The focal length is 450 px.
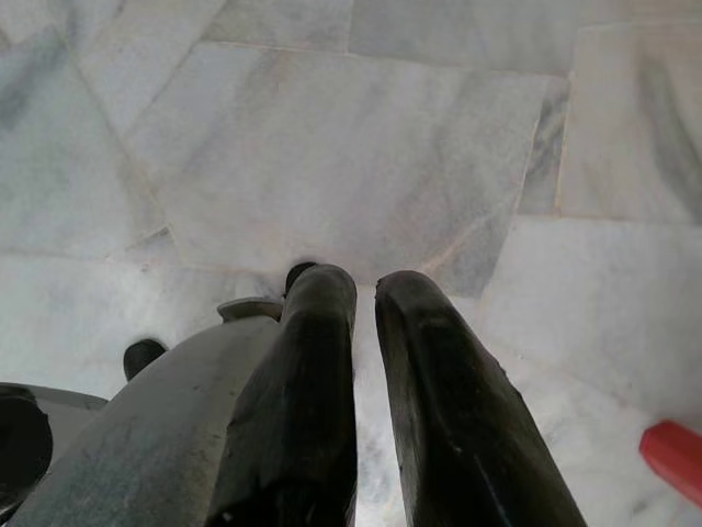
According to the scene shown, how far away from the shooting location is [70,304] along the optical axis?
25.80 inches

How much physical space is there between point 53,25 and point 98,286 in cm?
37.3

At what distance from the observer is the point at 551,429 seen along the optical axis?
2.118 feet

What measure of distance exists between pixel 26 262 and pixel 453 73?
2.227 feet

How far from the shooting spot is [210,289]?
2.123ft

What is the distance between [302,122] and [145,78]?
233mm

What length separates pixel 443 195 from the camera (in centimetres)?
63.3

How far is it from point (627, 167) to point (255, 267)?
548 mm

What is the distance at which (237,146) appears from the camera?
0.64m

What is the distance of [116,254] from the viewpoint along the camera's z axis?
0.65 meters

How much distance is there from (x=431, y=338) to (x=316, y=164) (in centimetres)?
58.6

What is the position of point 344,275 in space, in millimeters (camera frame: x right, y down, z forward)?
(-1, 5, 100)

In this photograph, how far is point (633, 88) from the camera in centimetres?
61.9

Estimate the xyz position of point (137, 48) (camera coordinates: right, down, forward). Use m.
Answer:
(-0.301, -0.290, 0.632)

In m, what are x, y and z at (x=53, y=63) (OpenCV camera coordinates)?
(-0.424, -0.272, 0.638)

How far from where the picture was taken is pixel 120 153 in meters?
0.64

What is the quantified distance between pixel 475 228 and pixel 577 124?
0.20 m

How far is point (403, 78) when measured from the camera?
0.63 meters
